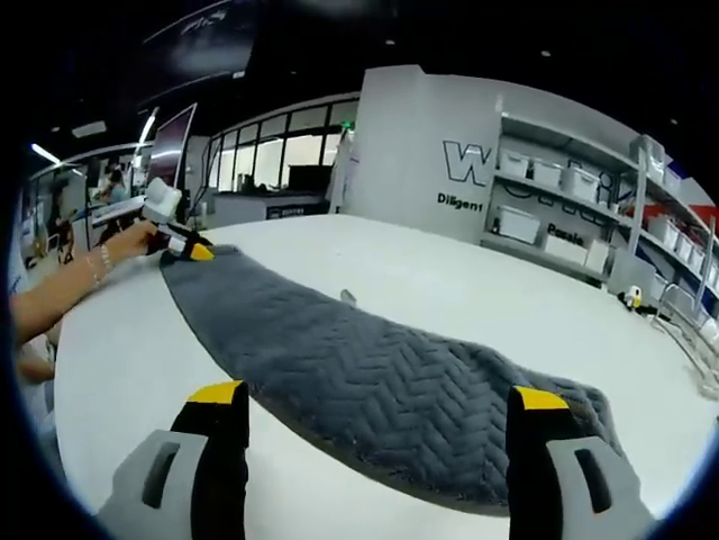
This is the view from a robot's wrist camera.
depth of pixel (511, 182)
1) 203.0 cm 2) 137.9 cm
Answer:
1) 203.0 cm
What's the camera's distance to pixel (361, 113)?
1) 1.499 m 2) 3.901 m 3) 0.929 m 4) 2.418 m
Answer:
4) 2.418 m
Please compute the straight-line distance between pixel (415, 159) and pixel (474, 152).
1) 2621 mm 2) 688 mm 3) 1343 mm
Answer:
2) 688 mm
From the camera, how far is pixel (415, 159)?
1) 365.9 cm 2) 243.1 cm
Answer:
2) 243.1 cm
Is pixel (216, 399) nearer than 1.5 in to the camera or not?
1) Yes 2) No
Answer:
2) No
